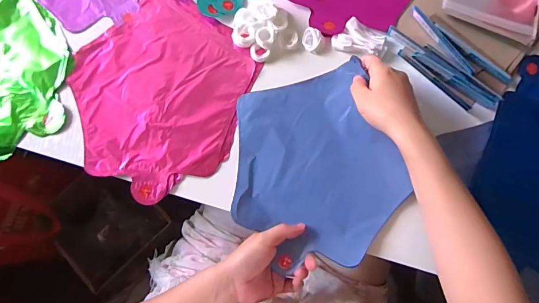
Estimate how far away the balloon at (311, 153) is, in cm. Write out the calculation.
Edge pixels: (290, 84), (354, 267)
Actual size ≈ 23.9 cm
Size in the image = √((354 − 290)² + (267 − 84)²) = 194 px
Focal length ≈ 360 px
Distance = focal length × actual size ÷ size in the image = 360 × 23.9 ÷ 194 = 44.4 cm
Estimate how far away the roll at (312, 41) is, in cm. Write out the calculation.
Edge pixels: (312, 27), (312, 53)
Actual size ≈ 3.4 cm
Size in the image = 53 − 27 = 26 px
Distance = focal length × actual size ÷ size in the image = 360 × 3.4 ÷ 26 = 47.1 cm
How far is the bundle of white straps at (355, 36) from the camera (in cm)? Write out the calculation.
Edge pixels: (331, 38), (385, 38)
Actual size ≈ 7.1 cm
Size in the image = 385 − 331 = 54 px
Distance = focal length × actual size ÷ size in the image = 360 × 7.1 ÷ 54 = 47.3 cm
